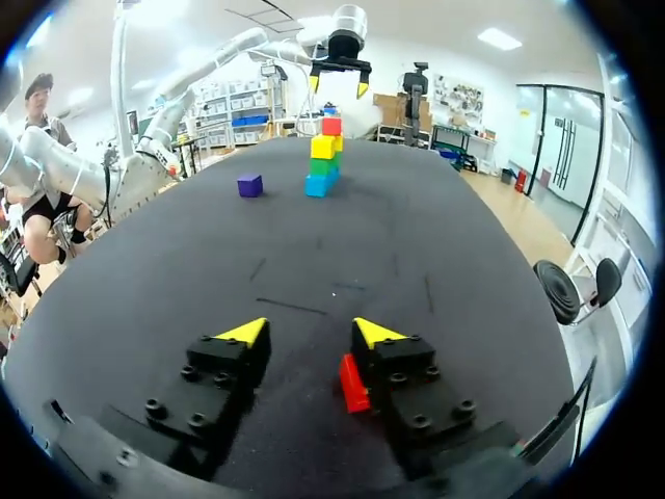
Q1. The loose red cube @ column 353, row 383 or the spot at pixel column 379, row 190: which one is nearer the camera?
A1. The loose red cube @ column 353, row 383

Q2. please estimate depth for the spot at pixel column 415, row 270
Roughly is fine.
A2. About 8 inches

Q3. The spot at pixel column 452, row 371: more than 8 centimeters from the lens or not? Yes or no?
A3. Yes

